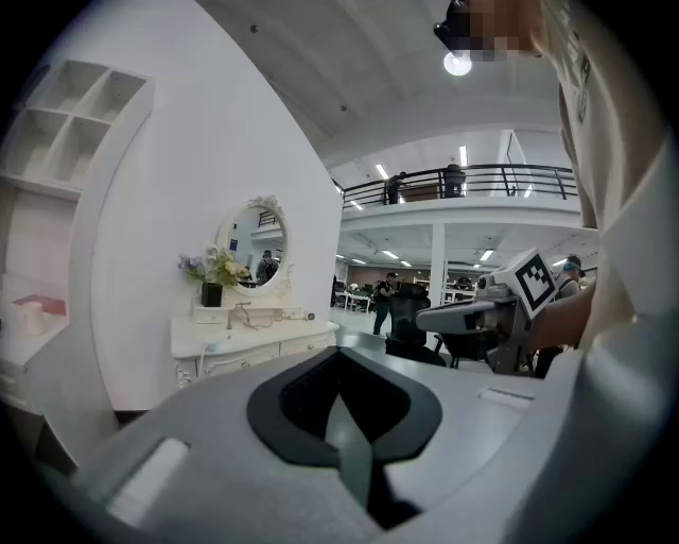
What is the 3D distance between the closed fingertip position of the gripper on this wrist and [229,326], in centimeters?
92.1

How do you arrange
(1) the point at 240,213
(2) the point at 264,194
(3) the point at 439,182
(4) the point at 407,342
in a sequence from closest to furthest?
1. (1) the point at 240,213
2. (2) the point at 264,194
3. (4) the point at 407,342
4. (3) the point at 439,182

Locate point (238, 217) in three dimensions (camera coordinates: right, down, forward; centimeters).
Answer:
(-66.6, -34.0, 91.4)

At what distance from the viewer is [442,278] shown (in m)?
2.678

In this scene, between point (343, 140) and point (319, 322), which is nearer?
point (319, 322)

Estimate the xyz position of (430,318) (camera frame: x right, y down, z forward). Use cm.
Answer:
(11.3, 6.2, 18.2)

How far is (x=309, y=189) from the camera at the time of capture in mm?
1416

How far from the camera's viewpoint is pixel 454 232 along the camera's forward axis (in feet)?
10.454

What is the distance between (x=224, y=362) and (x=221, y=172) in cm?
108.0

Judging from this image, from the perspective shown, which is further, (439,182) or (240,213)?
(439,182)

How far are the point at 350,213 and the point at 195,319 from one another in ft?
13.305

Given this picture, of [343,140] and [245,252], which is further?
[343,140]

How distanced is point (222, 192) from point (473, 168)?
4985 mm

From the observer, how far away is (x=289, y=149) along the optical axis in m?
1.183

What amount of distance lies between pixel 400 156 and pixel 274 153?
18.197 feet

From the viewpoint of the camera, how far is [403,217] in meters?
3.408

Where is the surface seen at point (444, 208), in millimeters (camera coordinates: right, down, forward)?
(2117, -1243, 2831)

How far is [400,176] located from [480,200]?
212.9 cm

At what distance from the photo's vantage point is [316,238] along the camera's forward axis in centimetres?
154.3

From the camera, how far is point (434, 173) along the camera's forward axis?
11.235 ft

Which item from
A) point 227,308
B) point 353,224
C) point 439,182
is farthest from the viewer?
point 353,224

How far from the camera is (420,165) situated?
488.9 cm

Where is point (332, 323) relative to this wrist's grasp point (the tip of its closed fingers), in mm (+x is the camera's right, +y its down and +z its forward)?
(-70, 373, 1111)

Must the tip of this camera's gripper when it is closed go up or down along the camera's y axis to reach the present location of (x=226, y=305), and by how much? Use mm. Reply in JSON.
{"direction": "down", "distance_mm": 160}

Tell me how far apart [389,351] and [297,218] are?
1.590m

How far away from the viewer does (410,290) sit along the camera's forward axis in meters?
1.777

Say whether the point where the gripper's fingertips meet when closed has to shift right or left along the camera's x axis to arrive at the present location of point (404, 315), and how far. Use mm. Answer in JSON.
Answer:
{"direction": "right", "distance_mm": 703}
